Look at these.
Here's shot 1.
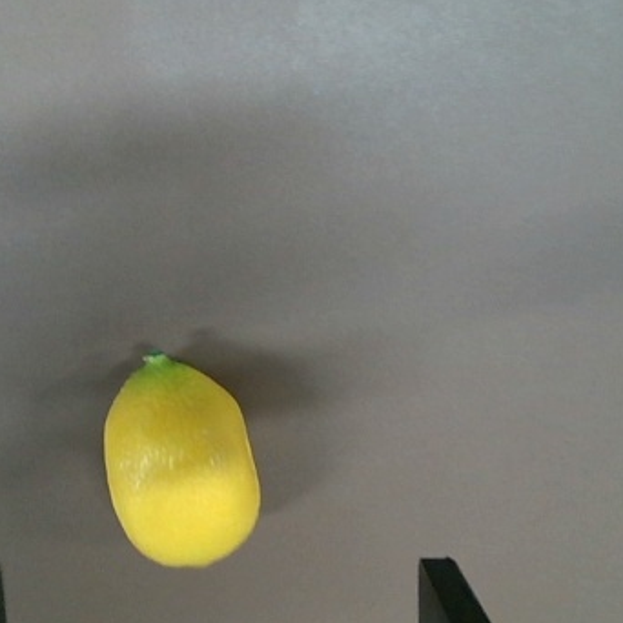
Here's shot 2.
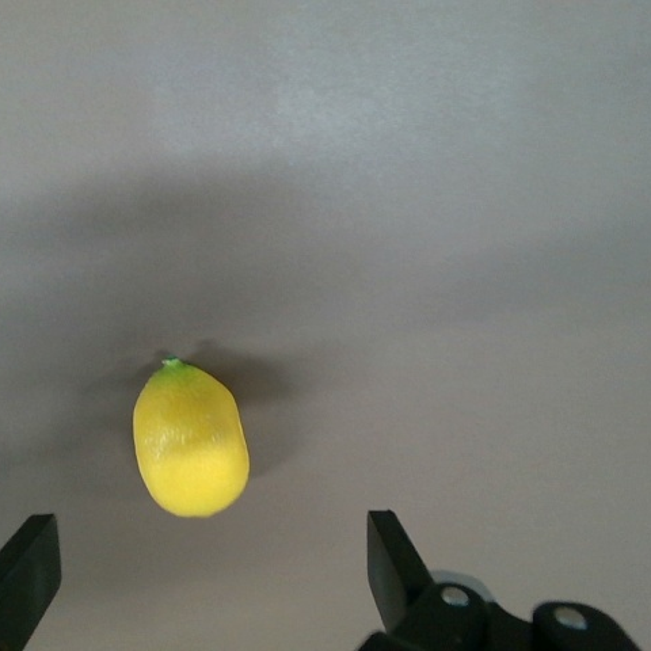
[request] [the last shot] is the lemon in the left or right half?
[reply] left
